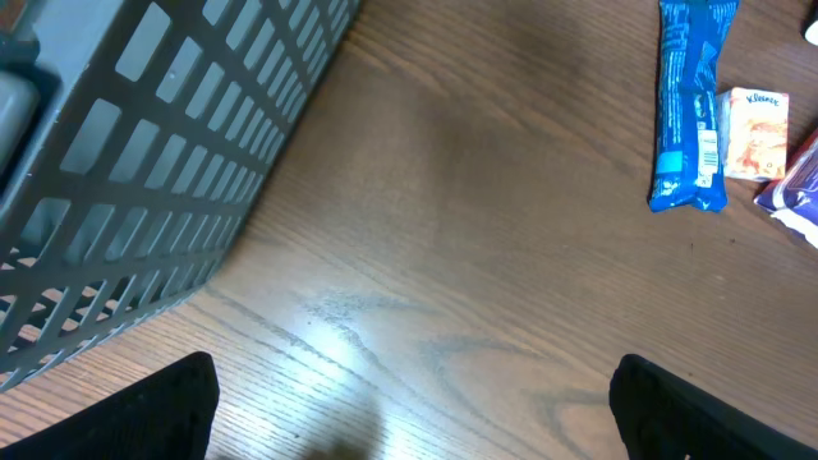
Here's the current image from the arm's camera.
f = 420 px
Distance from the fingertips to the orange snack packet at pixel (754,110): 41.4cm.
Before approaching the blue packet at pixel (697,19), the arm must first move 24.9cm to the right and 8.0cm up.
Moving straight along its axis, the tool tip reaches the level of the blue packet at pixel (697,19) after 33.3cm.
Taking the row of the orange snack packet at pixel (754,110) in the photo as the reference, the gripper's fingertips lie below it.
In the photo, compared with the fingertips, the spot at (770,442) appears lower.
